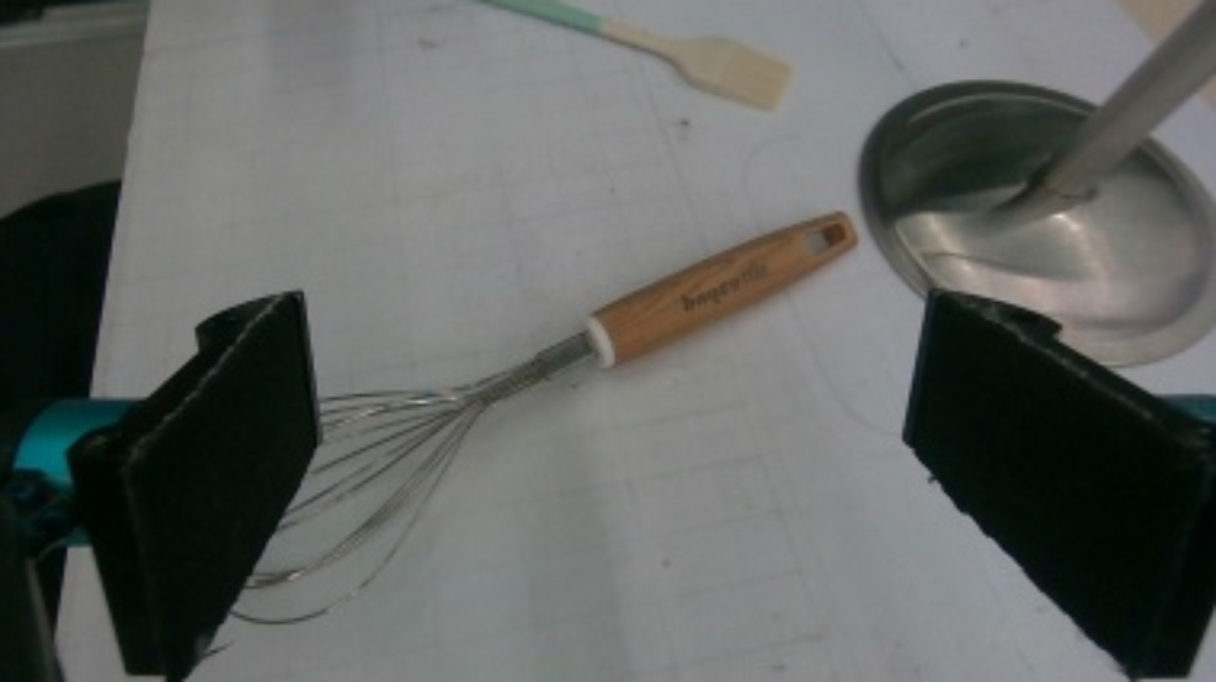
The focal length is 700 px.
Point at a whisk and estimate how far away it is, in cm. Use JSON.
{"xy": [395, 433], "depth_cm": 24.9}
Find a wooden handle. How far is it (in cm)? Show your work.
Pixel: (747, 273)
Opposite edges: (710, 260), (734, 312)
Apparent size = √((734 − 710)² + (312 − 260)²) = 57 px
Real size ≈ 2.1 cm
Depth = focal length × real size ÷ apparent size = 700 × 2.1 ÷ 57 = 25.8 cm
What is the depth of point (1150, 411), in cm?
6.3
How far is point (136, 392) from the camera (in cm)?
26.1
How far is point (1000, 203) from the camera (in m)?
0.288
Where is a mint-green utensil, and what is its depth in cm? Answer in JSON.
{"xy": [728, 68], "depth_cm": 33.0}
